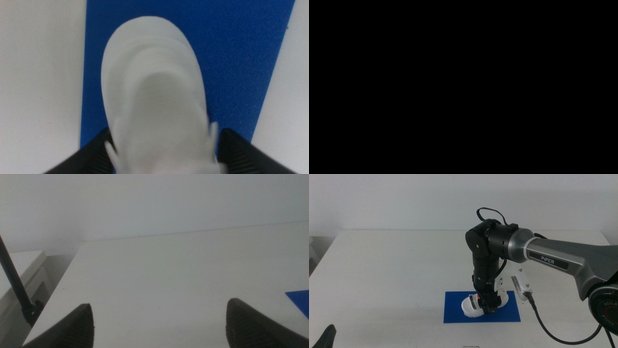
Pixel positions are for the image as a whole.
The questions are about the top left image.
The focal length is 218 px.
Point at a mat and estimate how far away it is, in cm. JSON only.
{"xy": [241, 48], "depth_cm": 13.1}
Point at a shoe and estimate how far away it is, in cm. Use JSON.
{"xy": [154, 97], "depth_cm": 12.3}
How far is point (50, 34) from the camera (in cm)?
13.3
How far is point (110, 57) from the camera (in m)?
0.133
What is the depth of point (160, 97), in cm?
12.3
